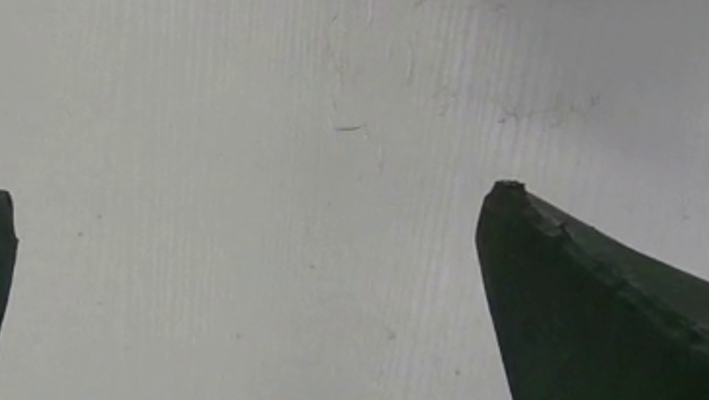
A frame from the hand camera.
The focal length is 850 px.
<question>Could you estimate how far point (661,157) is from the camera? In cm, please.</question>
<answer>31.9</answer>
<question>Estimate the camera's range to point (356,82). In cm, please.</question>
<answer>35.3</answer>
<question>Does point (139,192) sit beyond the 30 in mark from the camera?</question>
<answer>no</answer>
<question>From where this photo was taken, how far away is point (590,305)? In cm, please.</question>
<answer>10.6</answer>
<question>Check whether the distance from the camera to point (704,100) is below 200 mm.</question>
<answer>no</answer>
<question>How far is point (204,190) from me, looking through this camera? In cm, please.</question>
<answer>39.5</answer>
